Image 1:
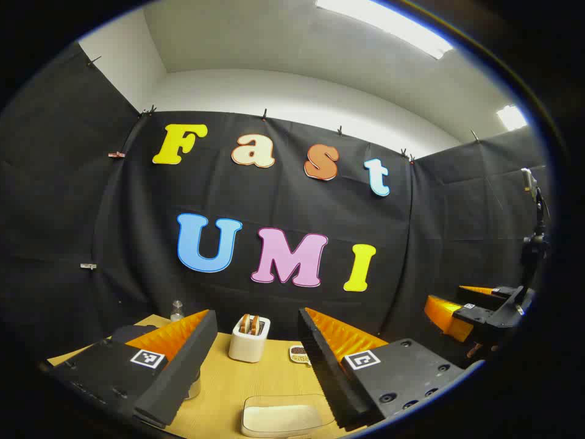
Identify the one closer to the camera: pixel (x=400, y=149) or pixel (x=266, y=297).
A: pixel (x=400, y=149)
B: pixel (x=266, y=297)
B
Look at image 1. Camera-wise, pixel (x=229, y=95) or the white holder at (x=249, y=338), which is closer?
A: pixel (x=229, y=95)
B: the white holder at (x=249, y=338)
B
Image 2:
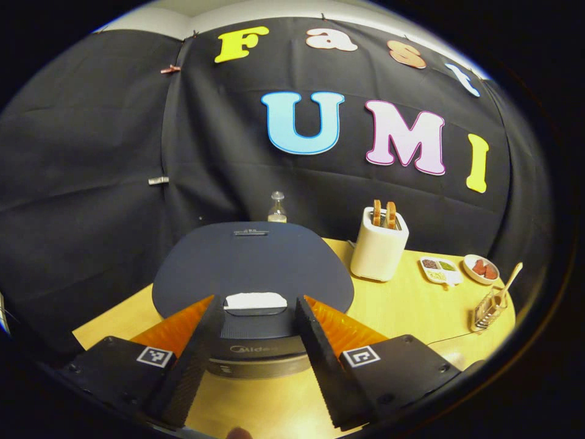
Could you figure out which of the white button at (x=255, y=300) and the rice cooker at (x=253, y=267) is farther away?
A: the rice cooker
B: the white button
A
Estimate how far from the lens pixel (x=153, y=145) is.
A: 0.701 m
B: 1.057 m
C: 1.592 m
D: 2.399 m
A
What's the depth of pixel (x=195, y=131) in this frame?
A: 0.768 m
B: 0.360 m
A
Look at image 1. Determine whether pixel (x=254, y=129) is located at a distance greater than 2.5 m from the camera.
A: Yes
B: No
B
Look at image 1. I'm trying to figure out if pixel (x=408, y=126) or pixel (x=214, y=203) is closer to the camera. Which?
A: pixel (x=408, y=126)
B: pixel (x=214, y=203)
B
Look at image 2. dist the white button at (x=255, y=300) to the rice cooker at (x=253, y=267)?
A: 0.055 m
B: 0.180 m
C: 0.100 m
A
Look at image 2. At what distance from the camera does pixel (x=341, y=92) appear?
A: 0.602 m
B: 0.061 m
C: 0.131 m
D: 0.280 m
A
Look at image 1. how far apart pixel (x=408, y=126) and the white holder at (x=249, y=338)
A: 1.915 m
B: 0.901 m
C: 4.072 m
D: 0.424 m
A
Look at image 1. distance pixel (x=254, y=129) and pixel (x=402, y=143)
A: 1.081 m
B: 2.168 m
A
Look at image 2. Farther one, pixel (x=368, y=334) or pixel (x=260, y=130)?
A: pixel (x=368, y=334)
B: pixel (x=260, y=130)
B
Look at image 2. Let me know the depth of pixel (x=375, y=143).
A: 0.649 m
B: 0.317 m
A
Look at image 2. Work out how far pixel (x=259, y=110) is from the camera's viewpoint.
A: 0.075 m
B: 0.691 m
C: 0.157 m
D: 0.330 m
B
